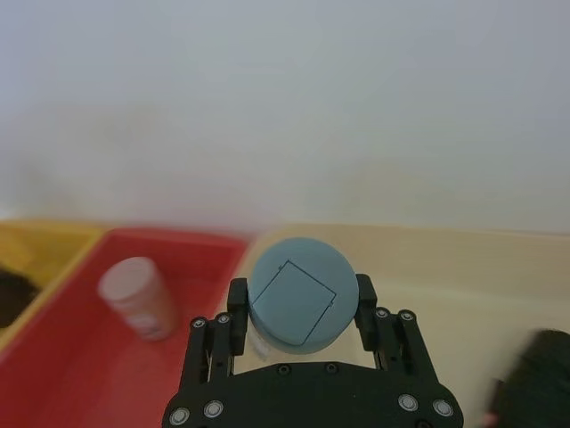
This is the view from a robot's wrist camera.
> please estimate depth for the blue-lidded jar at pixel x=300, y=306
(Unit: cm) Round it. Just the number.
15
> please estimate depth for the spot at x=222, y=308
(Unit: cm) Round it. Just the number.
29
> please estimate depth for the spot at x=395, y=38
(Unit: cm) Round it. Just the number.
21
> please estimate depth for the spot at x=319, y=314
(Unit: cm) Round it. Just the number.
15
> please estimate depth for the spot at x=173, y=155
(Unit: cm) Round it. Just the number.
35
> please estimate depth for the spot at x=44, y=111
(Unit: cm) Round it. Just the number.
35
